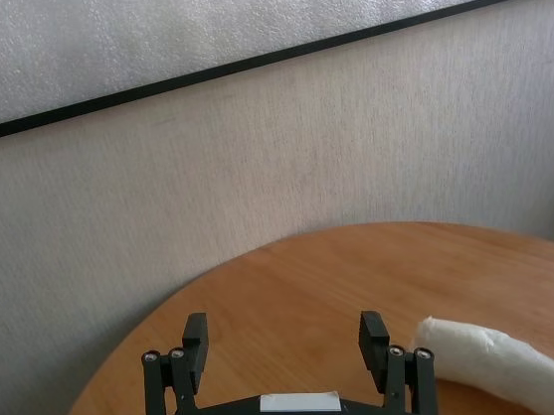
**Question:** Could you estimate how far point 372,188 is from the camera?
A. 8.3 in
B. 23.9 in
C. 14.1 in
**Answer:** B

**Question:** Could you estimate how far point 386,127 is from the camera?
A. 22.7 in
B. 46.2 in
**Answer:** A

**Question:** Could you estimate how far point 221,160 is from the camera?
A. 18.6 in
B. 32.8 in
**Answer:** A

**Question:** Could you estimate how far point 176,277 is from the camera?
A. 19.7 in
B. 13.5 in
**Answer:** A

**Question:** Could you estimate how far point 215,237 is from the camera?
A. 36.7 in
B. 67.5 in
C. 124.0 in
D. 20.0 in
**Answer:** D

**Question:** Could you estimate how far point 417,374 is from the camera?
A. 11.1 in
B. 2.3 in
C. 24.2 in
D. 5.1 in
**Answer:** D

